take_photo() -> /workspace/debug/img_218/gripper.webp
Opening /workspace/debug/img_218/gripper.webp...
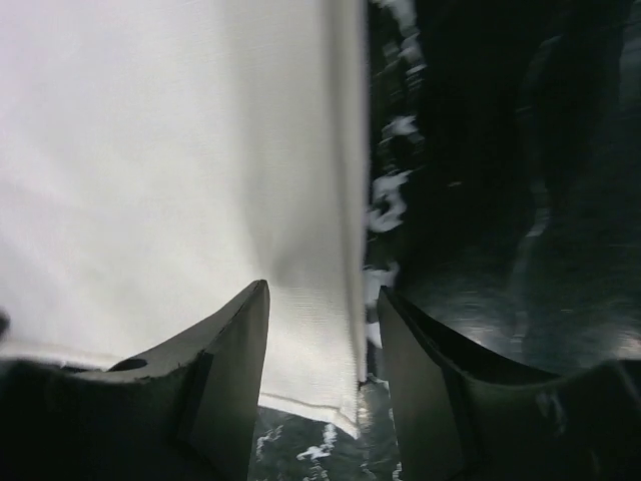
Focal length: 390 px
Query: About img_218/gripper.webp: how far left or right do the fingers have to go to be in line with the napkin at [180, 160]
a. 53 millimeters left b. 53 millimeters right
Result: a
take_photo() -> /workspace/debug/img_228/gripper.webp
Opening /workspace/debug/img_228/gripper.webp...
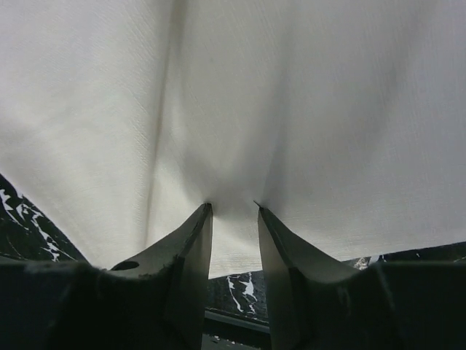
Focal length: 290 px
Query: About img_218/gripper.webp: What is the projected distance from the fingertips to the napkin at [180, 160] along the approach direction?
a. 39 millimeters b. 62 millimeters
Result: a
